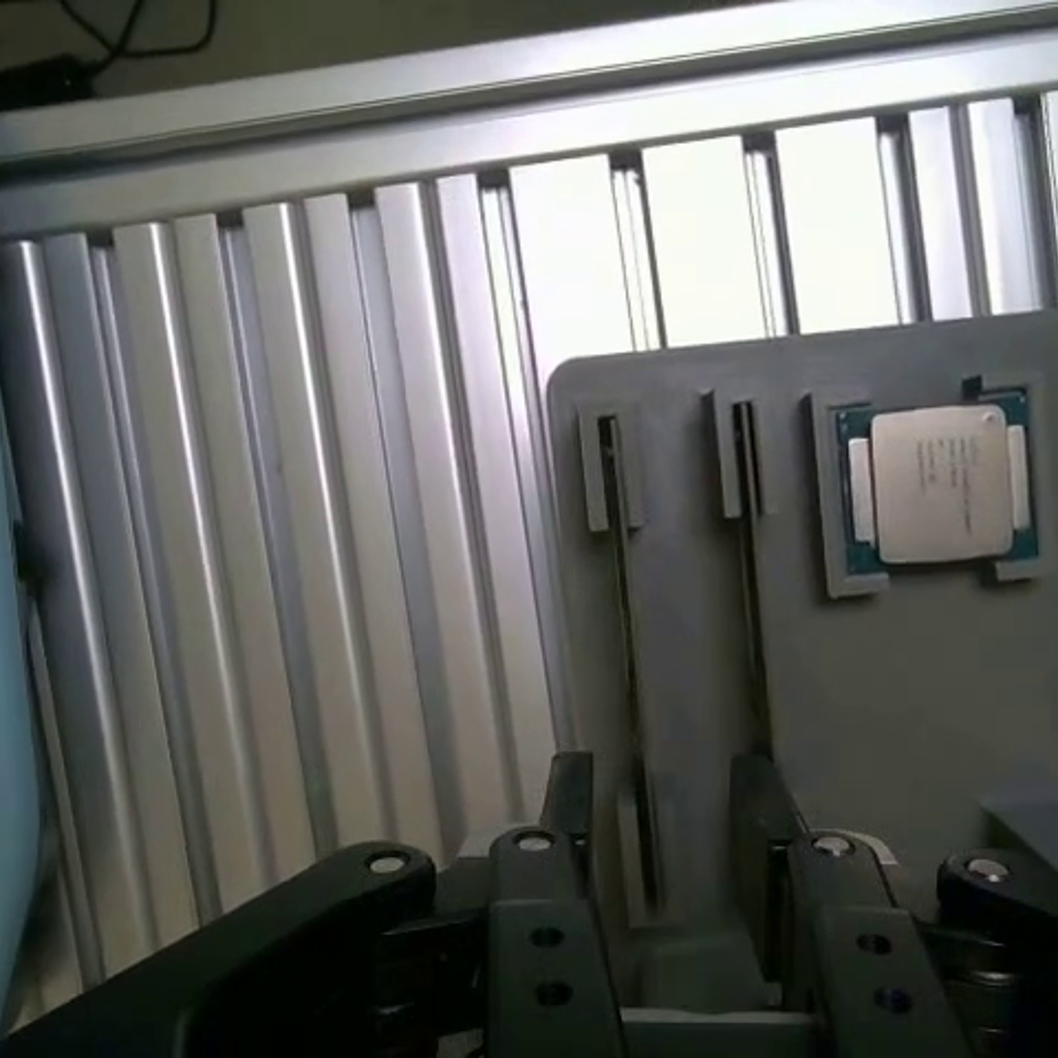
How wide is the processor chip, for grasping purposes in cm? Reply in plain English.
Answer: It measures about 3.8 cm.
